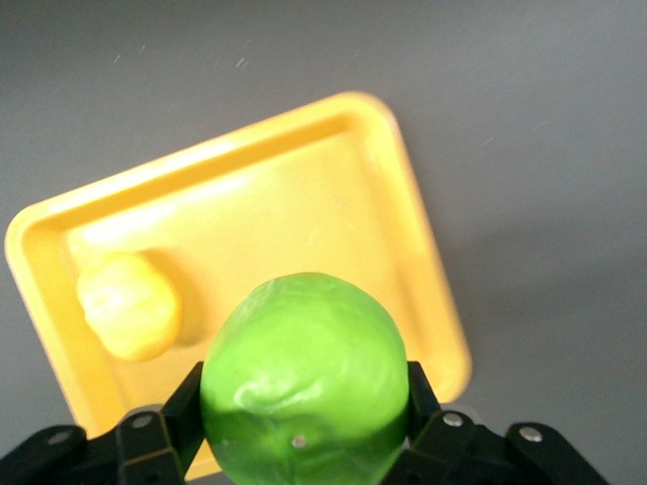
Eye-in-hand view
Input: How far is the spot at pixel x=321, y=425 from where the picture was taken? (Unit: cm)
Output: 11.0
Input: How far off is the spot at pixel x=161, y=147 from whoever took this picture? (Unit: cm)
Output: 33.0
Input: Does the spot at pixel x=282, y=203 sit beyond the 40 centimetres mark from the camera? Answer yes or no.
Output: No.
Input: Pick the farther one: the spot at pixel x=342, y=445 or the spot at pixel x=112, y=92.
Output: spot at pixel x=112, y=92
Input: What's the z-distance of the spot at pixel x=21, y=391 from the camera? (Unit: cm)
Output: 35.6
Input: Depth to the spot at pixel x=23, y=225, please. (Unit: cm)
Output: 30.5
